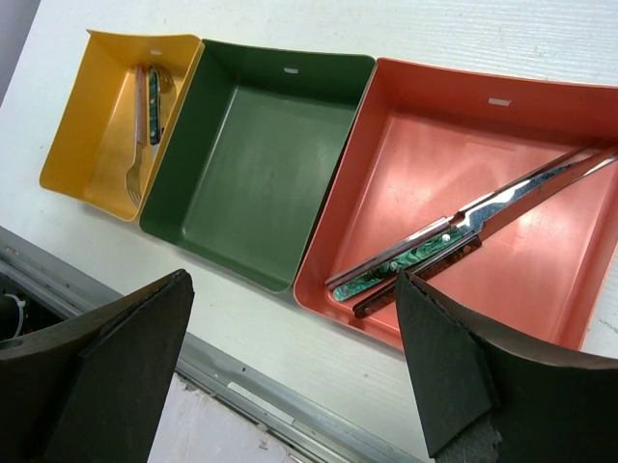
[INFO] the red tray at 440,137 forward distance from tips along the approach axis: 18.8 centimeters.
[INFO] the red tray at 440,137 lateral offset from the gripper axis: Right 11.7 centimeters.
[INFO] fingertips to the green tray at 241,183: 26.7 centimeters.
